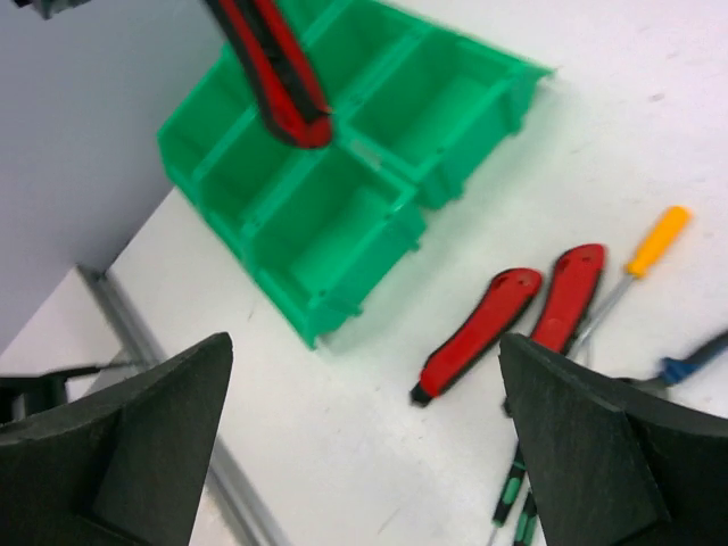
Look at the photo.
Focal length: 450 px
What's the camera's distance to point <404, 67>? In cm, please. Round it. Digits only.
44
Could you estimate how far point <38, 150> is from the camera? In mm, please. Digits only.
552
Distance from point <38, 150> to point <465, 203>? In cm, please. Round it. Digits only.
53
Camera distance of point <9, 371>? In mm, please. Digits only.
653
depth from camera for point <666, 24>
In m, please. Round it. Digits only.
0.42
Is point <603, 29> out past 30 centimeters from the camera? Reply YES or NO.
YES
